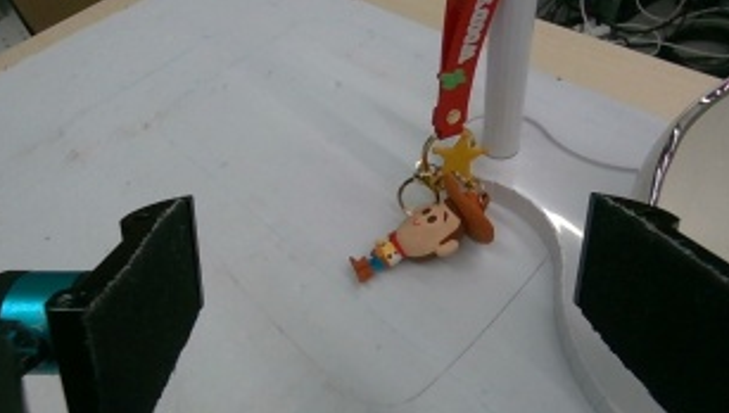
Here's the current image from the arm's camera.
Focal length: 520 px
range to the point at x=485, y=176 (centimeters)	28
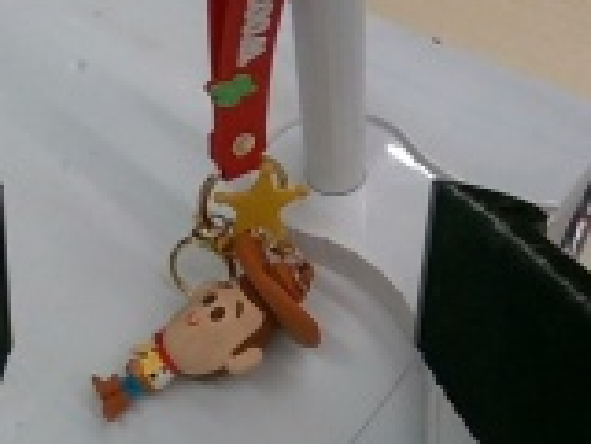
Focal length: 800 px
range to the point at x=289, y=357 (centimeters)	25
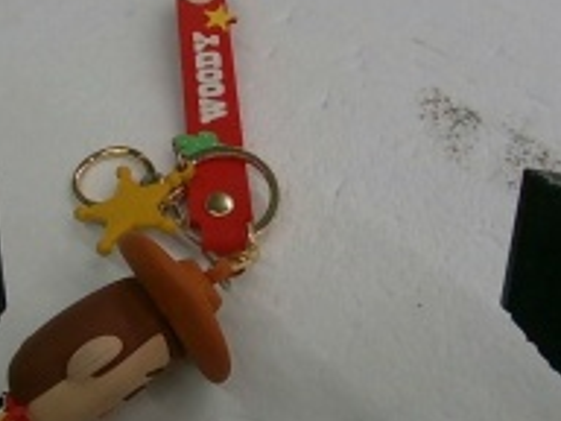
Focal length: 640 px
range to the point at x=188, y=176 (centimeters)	17
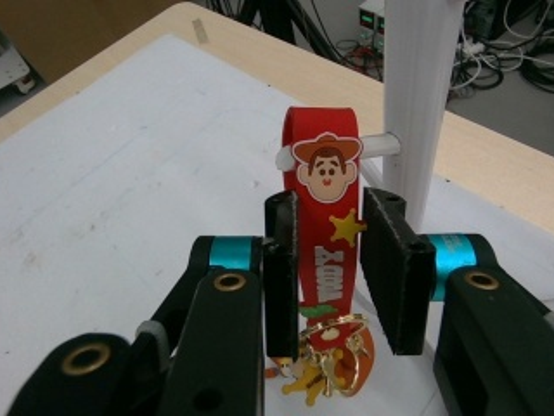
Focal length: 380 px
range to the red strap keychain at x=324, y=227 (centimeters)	11
